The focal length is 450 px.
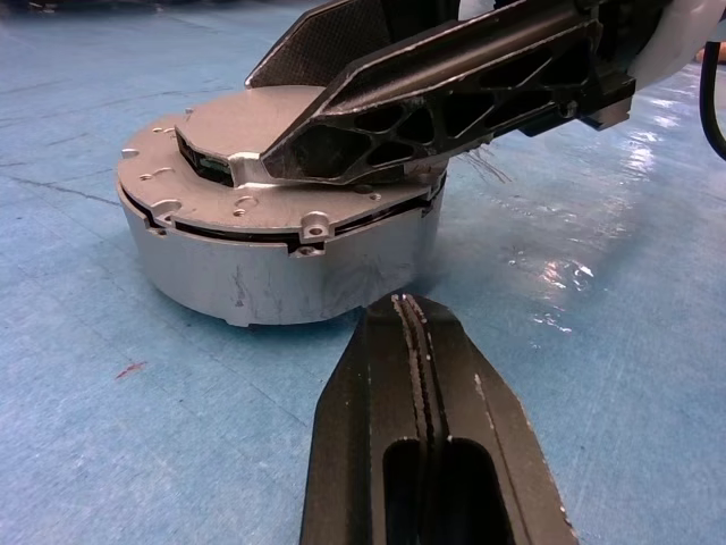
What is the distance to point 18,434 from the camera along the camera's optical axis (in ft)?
0.298

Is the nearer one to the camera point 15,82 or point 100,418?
point 100,418

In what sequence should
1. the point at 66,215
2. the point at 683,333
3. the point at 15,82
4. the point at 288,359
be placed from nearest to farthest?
1. the point at 288,359
2. the point at 683,333
3. the point at 66,215
4. the point at 15,82

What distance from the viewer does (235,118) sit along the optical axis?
0.125m

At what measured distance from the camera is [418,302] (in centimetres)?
9.1

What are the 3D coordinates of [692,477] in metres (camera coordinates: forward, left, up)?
(0.095, -0.070, -0.043)

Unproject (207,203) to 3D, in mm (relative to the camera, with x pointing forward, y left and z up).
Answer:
(103, 37, 17)

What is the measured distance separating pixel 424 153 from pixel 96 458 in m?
0.094

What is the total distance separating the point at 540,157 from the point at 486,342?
158mm

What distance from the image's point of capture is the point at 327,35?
13.7cm

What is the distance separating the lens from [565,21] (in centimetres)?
8.9

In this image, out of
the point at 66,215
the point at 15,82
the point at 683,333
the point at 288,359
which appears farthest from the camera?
the point at 15,82

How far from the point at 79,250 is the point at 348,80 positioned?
0.106 m

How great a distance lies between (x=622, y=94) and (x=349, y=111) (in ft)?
0.255

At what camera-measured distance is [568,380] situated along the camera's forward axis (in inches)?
4.48

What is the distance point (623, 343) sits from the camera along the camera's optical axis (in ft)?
0.417

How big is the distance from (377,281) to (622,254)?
106mm

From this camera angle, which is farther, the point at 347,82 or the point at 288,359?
the point at 288,359

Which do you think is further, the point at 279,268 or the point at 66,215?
the point at 66,215

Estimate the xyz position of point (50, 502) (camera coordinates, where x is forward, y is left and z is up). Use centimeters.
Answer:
(8.1, 5.8, -4.2)

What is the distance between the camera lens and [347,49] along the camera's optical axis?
140 mm

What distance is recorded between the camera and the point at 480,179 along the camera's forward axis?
0.212 m

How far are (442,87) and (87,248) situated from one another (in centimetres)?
12.1
